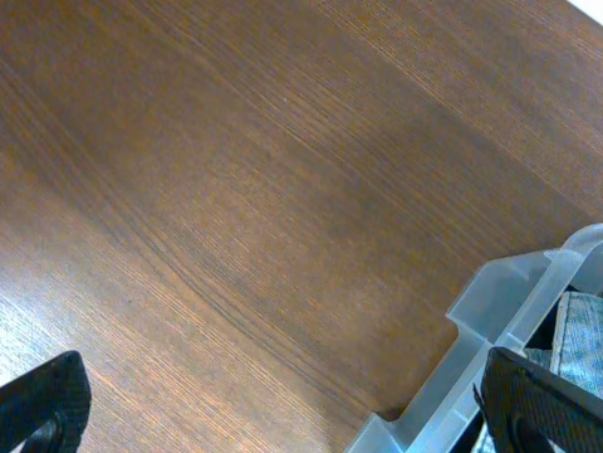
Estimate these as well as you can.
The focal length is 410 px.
1. Find the distance between the surface at (371, 339) and the camera. Use centimeters. Number only.
35.2
2. Find the distance between the surface at (209, 190) and the camera. Use centimeters. Number only.
35.8
3. Find the distance between the surface at (123, 58) and the camera. Use centimeters. Number only.
36.5
4. Find the distance between the surface at (20, 398) and the camera. Use centimeters. Number only.
7.0
5. Find the distance between the surface at (436, 356) and the camera. Use centimeters. Number only.
35.2
